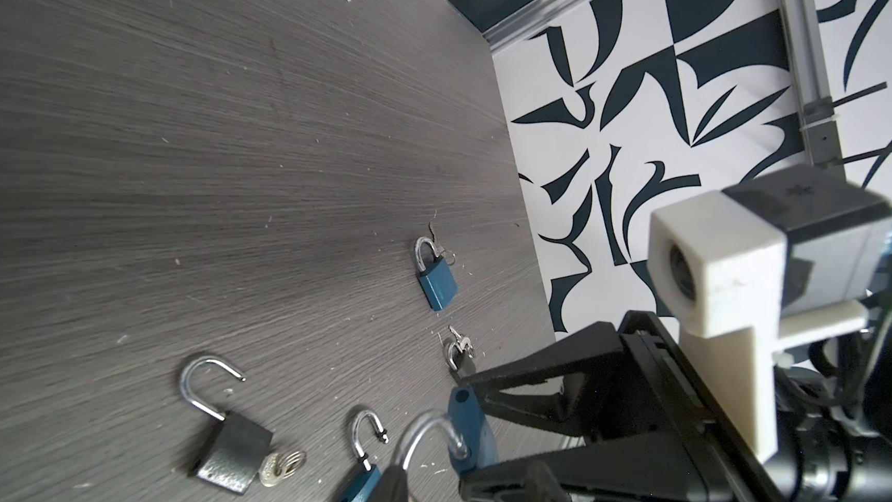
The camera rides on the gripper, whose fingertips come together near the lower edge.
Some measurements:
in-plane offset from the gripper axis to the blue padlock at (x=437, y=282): 2.1 centimetres to the left / 7.0 centimetres down
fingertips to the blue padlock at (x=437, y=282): 27.5 centimetres
